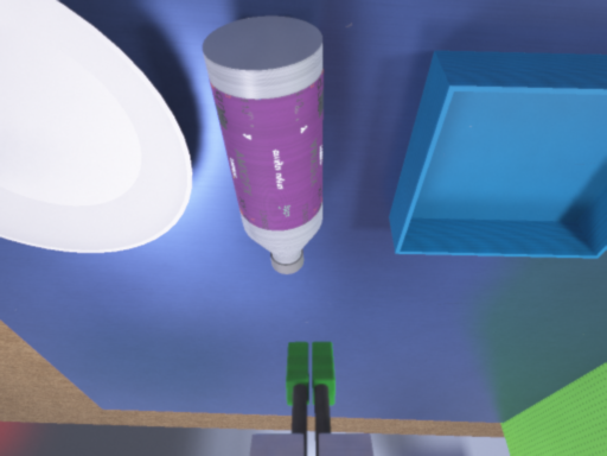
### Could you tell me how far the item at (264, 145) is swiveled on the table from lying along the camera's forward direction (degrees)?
Around 3°.

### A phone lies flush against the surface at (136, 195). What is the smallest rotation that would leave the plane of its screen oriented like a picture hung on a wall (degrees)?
Around 67°.

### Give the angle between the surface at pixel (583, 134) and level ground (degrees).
Around 0°.

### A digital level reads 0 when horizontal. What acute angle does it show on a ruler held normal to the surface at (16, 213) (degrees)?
Around 65°.

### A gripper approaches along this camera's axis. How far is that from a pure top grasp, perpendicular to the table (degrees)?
Around 50°.

